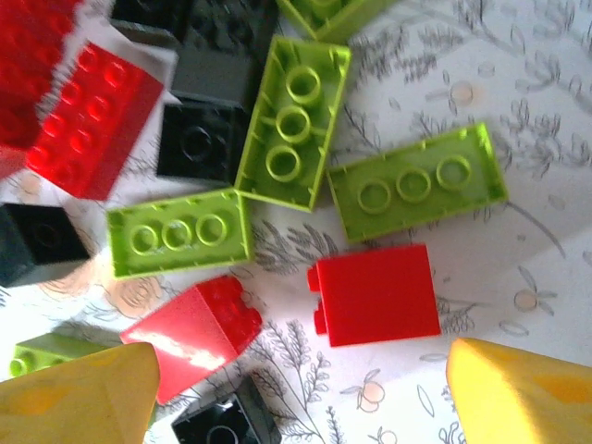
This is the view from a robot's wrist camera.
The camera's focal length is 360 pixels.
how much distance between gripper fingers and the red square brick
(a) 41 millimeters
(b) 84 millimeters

a

